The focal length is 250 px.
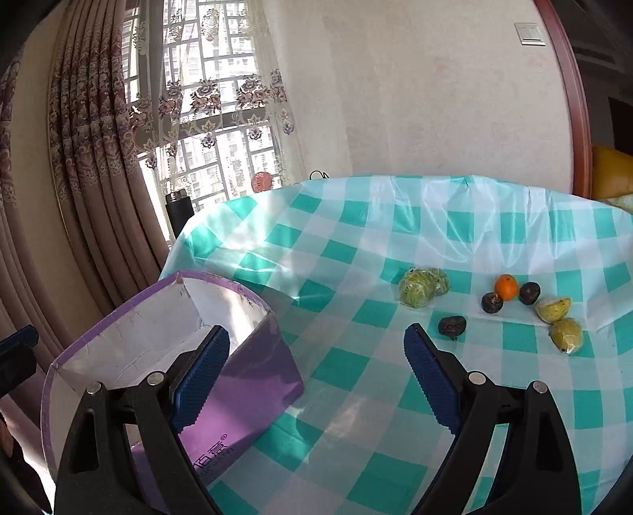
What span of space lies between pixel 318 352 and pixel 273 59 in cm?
126.3

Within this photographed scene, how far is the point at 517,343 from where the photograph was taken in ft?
0.754

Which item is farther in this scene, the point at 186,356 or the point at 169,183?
the point at 169,183

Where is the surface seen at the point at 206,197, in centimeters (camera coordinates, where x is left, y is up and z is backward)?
(57.5, 31.5, -116.8)

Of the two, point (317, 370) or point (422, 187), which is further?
point (422, 187)

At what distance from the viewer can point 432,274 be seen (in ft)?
1.145

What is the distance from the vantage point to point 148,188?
2.661 feet

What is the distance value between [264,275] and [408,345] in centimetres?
32.8

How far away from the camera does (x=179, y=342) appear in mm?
365

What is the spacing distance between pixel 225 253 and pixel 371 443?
36.3 centimetres

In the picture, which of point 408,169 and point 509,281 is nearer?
point 509,281

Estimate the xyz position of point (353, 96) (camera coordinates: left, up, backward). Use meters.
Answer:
(-0.145, 0.636, -0.814)

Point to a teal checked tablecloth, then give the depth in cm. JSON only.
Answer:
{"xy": [356, 246], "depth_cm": 47.1}

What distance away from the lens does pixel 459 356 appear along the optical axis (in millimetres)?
249

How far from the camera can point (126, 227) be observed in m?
0.641

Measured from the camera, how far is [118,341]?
279 millimetres

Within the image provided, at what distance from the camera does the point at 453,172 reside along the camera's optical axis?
30.78 inches

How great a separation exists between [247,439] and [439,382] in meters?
0.216
